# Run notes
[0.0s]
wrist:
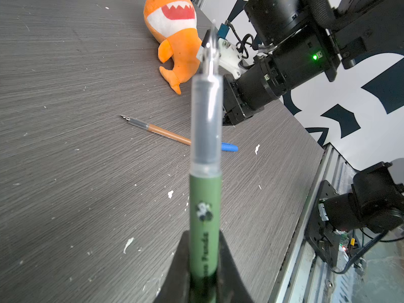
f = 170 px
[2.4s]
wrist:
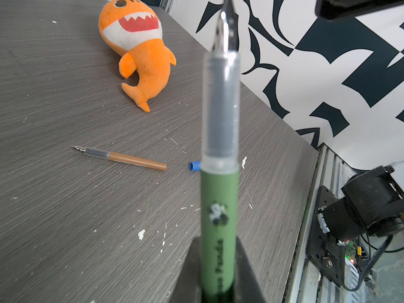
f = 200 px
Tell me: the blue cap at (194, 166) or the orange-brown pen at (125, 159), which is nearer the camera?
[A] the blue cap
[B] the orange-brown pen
[B] the orange-brown pen
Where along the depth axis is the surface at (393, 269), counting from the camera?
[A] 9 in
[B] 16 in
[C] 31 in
[B] 16 in
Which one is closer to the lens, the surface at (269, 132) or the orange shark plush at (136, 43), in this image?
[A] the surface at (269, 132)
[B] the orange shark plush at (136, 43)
[B] the orange shark plush at (136, 43)
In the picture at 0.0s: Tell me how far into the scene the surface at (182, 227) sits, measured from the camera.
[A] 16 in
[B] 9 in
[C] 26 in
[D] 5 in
[B] 9 in
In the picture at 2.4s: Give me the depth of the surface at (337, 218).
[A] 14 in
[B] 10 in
[A] 14 in
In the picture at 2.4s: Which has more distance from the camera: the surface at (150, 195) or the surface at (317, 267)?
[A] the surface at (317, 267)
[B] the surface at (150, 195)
[A] the surface at (317, 267)
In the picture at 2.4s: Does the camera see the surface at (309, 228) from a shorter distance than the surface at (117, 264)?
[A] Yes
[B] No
[B] No
